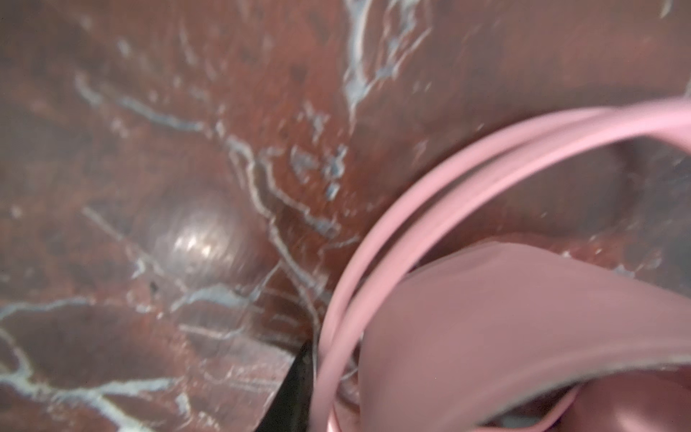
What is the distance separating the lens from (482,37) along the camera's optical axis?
6.6 cm

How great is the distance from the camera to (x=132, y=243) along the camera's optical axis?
0.071 meters

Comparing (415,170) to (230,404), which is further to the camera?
(230,404)

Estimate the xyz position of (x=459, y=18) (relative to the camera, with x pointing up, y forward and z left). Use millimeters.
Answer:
(48, 64, -30)

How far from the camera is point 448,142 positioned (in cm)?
7.5

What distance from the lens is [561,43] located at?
70 millimetres

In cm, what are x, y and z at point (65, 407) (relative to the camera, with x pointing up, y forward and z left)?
(-6.5, 8.8, 10.2)

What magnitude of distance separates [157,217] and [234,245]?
0.022m

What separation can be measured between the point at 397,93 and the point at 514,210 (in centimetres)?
6.0

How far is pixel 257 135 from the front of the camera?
6.6 centimetres

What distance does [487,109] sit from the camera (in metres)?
0.073

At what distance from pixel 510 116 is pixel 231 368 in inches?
5.05

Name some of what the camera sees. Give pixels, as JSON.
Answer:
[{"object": "thin pink hoops", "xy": [373, 239]}, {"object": "padded band", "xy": [505, 328]}]

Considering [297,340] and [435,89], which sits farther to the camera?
[297,340]

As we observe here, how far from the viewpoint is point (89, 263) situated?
7.1 centimetres

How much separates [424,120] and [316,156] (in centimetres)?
3.4

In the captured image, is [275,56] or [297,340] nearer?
[275,56]

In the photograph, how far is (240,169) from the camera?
6.8cm
